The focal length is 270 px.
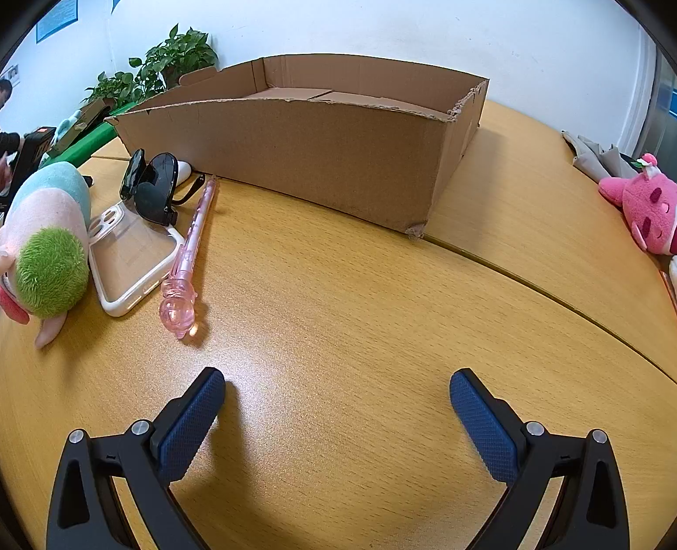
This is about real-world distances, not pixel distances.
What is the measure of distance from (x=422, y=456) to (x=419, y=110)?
1.292 feet

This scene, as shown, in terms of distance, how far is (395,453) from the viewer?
3.36 inches

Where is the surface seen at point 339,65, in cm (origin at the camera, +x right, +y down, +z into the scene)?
(0.2, -33.1, 33.0)

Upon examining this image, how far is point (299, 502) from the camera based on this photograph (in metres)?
0.073

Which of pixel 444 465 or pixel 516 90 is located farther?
pixel 516 90

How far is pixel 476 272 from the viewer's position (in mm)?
143

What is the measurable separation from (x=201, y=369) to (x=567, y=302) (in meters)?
0.214

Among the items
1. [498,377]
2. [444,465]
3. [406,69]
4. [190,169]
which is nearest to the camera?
[444,465]

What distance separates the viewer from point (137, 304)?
0.429 ft

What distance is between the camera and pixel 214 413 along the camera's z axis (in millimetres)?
86

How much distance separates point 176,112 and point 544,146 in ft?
1.736

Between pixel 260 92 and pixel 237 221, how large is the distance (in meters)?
0.390

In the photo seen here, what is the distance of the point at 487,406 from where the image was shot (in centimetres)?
7.1

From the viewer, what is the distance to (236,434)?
0.089 metres

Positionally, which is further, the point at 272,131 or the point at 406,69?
the point at 406,69

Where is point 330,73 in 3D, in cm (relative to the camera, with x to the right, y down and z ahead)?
(-1.3, -32.7, 34.8)

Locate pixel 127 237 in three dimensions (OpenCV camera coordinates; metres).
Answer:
(-0.173, -0.033, 0.170)

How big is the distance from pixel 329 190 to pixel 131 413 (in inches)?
6.61

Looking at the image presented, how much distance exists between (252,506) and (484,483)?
9.2cm

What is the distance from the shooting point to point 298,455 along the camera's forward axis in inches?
3.36

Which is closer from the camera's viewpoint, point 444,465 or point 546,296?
point 444,465

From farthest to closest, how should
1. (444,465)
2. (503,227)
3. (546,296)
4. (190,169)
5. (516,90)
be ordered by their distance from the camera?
(516,90)
(190,169)
(503,227)
(546,296)
(444,465)

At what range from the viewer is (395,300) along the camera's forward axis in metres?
0.131
